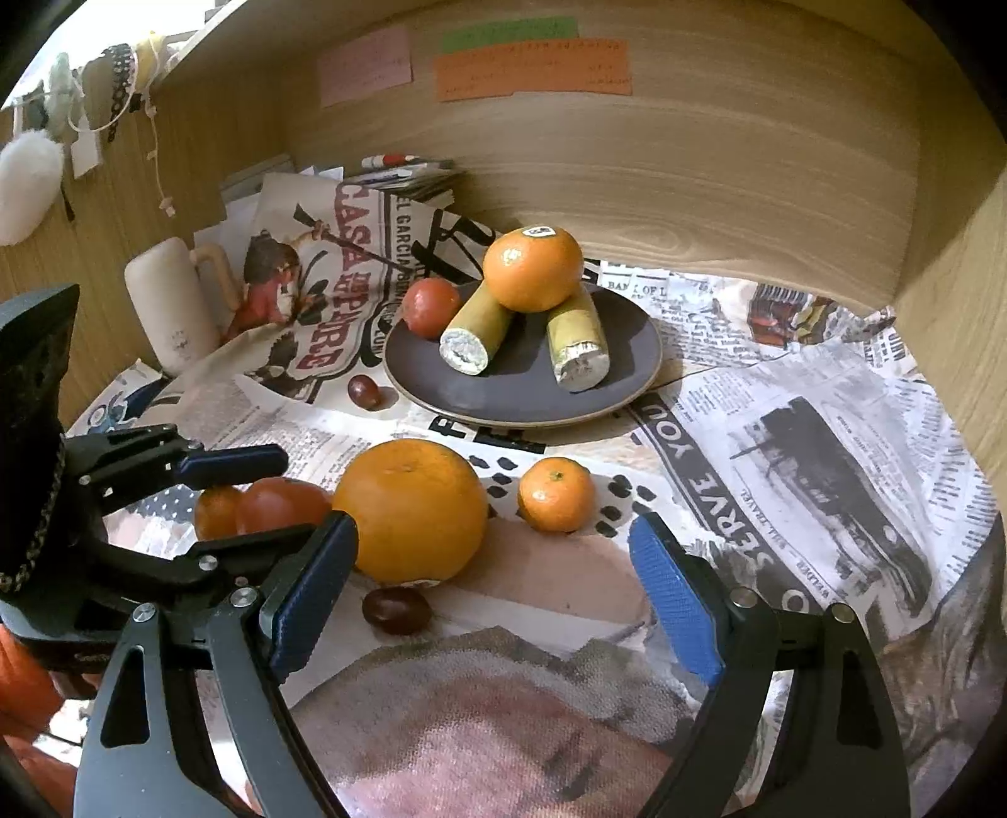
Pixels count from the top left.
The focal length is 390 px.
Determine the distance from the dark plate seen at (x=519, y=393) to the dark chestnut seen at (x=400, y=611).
5.8 in
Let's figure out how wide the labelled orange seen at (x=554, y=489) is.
1.3 in
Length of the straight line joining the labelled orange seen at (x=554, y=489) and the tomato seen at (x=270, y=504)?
4.6 in
